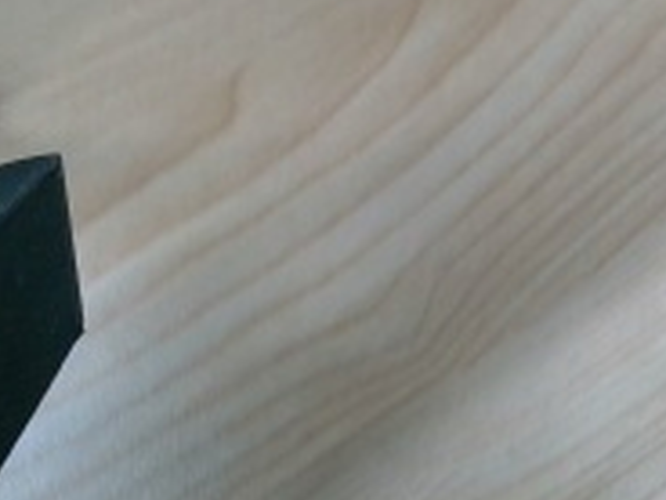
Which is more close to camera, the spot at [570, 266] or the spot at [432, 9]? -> The spot at [570, 266]
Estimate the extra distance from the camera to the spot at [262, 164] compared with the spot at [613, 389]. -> 3.8 cm
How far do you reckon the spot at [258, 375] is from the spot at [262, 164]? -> 6.5 cm
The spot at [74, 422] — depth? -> 20.1 cm
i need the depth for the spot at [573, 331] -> 20.6 cm
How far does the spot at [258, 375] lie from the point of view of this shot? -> 20.4 cm
